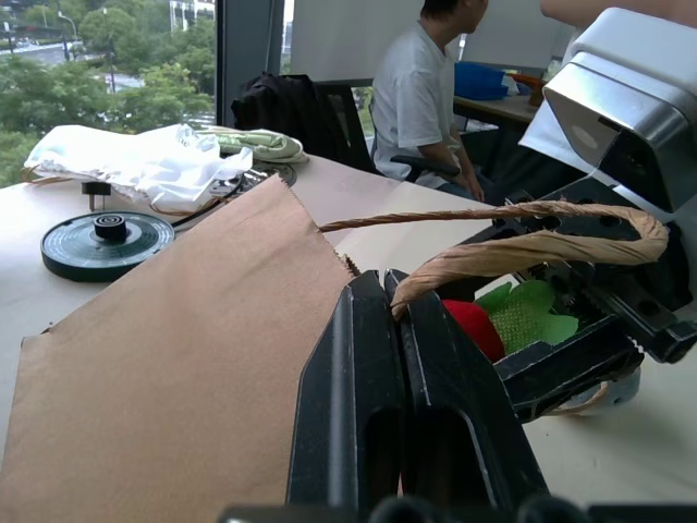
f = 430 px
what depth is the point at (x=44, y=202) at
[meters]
0.486 m
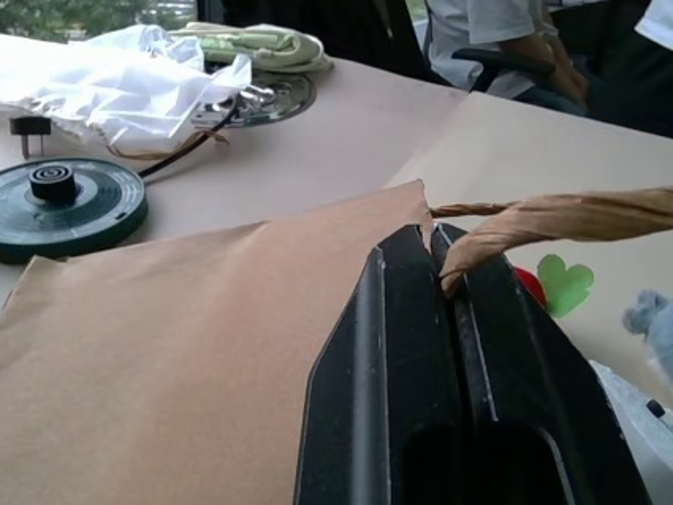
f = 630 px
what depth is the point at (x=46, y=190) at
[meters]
0.420 m
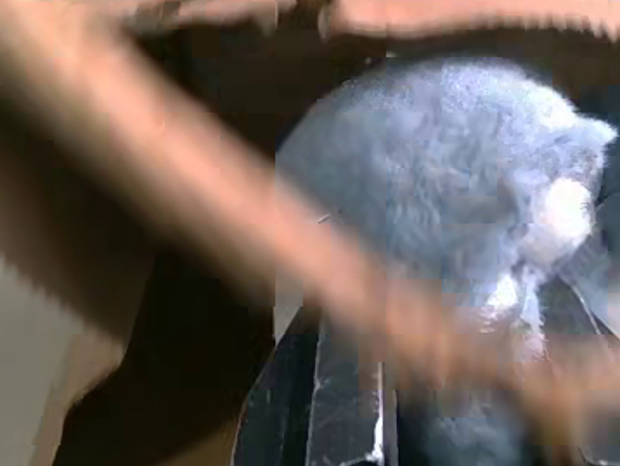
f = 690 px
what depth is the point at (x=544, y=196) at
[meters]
0.071 m
